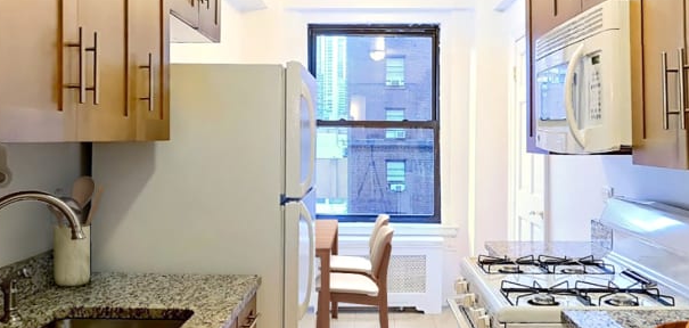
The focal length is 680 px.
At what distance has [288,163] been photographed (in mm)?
2504

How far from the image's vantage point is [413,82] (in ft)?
18.6

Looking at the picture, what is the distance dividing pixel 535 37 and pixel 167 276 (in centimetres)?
173

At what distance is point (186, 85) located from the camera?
8.16ft

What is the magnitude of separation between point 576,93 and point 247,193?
3.88 feet

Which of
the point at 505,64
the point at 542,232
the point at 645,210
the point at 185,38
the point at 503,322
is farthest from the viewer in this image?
the point at 505,64

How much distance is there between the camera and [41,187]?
226 centimetres

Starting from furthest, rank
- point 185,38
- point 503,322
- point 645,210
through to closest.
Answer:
point 185,38
point 645,210
point 503,322

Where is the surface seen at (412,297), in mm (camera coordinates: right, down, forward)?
(552, 1065, 5424)

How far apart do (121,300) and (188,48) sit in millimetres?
2457

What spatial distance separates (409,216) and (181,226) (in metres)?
3.35

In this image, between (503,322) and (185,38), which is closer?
(503,322)

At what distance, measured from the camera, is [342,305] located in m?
5.43

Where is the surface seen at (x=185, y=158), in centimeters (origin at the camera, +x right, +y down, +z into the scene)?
(-58, -2, 249)

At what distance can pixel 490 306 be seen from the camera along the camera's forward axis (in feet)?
6.65

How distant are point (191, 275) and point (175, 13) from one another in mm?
929

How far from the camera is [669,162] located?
1.71 meters

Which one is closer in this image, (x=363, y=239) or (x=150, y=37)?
(x=150, y=37)

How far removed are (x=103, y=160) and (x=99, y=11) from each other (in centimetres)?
94

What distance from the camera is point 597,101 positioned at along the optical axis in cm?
198

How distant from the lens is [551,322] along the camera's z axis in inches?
74.5

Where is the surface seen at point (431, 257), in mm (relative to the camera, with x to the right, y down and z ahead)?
(698, 747, 5415)
